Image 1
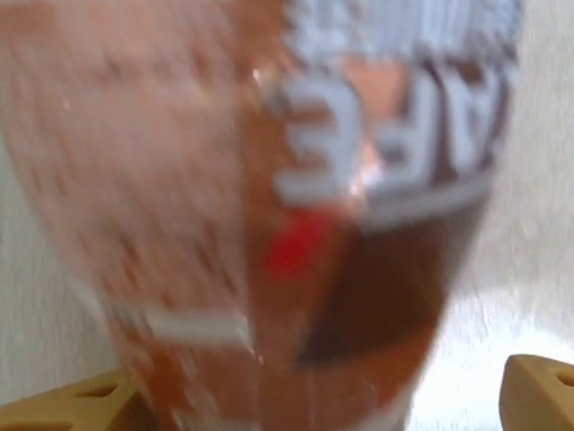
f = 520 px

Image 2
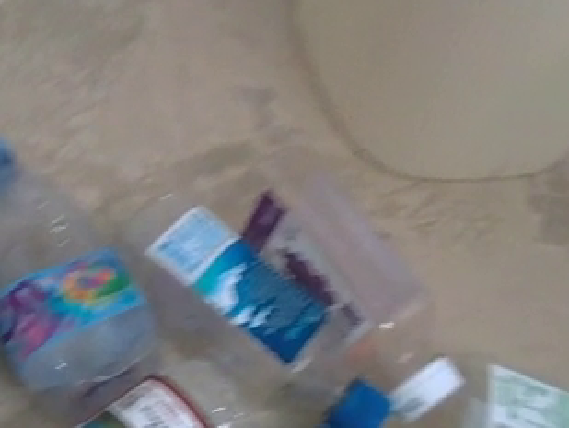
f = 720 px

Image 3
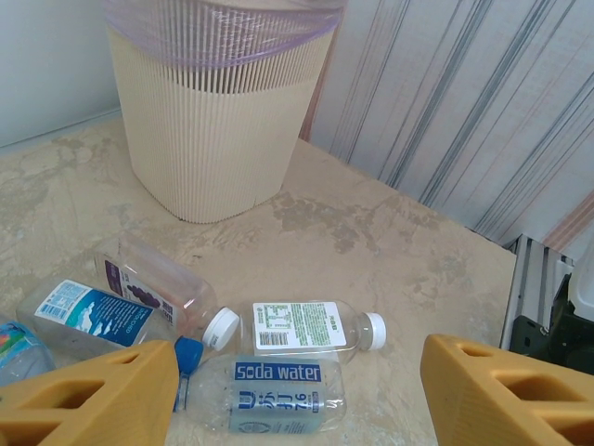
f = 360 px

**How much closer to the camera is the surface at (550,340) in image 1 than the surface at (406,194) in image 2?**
15.9 inches.

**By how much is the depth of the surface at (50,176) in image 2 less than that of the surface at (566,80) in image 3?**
3.9 inches.

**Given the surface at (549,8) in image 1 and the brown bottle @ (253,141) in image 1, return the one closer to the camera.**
The brown bottle @ (253,141) in image 1.

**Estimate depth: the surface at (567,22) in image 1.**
3.8 inches.

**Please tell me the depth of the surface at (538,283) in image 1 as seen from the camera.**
4.3 inches.

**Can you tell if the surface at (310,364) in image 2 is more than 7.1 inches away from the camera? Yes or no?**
Yes.

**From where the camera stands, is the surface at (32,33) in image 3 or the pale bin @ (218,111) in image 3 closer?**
The pale bin @ (218,111) in image 3.

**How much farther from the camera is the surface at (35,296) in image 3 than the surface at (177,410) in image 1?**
10.2 inches.

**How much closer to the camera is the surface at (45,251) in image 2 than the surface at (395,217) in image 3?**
10.7 inches.

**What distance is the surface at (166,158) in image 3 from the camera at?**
17.3 inches.

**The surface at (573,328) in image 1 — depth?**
4.4 inches.

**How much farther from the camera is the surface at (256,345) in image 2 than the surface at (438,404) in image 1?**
9.1 inches.

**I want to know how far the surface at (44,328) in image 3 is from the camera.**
12.3 inches.

